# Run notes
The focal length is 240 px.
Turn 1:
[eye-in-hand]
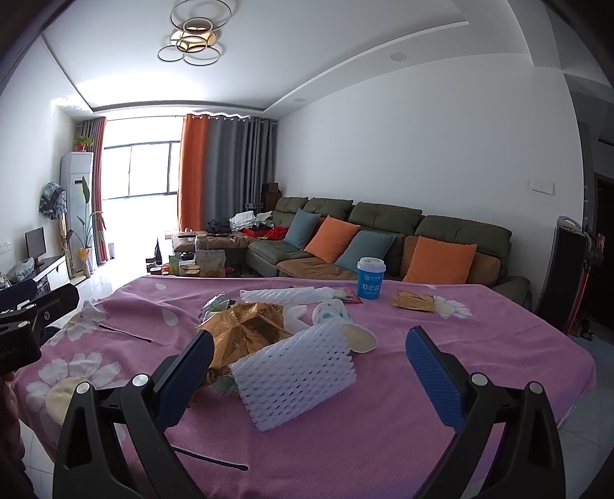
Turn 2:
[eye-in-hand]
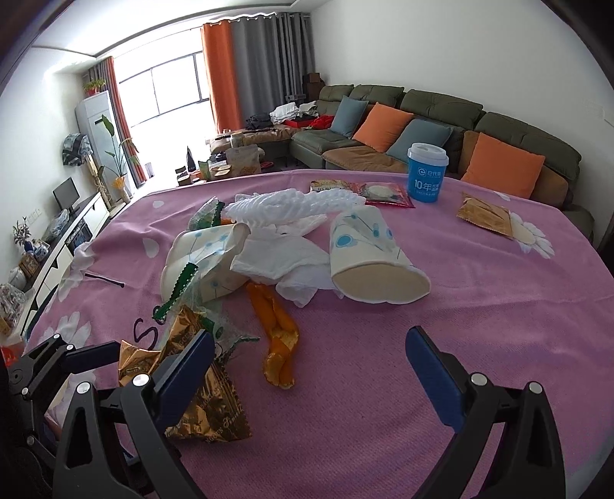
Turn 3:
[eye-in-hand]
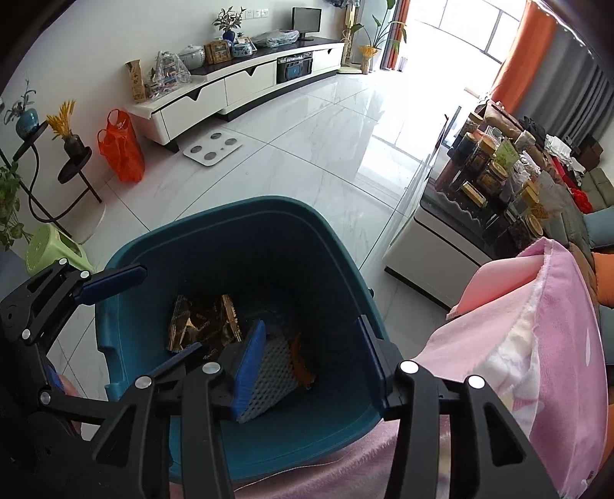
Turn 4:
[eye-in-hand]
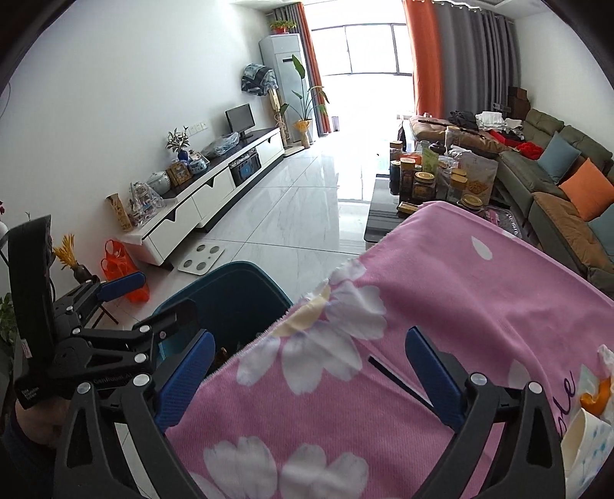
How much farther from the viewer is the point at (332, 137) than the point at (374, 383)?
The camera's distance to the point at (332, 137) is greater than its distance to the point at (374, 383) by 9.7 ft.

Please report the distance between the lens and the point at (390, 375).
The range from the camera to the point at (390, 375) is 0.5 ft.

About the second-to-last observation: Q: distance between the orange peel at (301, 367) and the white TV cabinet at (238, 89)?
Measured point to point, the orange peel at (301, 367) and the white TV cabinet at (238, 89) are 5.4 ft apart.

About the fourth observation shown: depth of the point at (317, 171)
The distance from the camera to the point at (317, 171) comes out to 7.4 ft.

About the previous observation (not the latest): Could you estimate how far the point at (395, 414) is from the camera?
Along the camera's viewing axis, the point at (395, 414) is 0.2 ft out.

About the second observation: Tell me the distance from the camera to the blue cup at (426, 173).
The estimated depth of the blue cup at (426, 173) from the camera is 0.9 ft.

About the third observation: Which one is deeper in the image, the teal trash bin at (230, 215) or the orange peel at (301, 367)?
Of the orange peel at (301, 367) and the teal trash bin at (230, 215), the more remote from the camera is the orange peel.

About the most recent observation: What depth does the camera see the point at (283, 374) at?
The point at (283, 374) has a depth from the camera of 0.5 ft.

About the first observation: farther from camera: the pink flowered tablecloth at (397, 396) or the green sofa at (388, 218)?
Of the two, the pink flowered tablecloth at (397, 396) and the green sofa at (388, 218), the farther is the green sofa.

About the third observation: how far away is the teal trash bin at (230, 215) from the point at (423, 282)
The actual distance between the point at (423, 282) and the teal trash bin at (230, 215) is close to 2.6 ft.

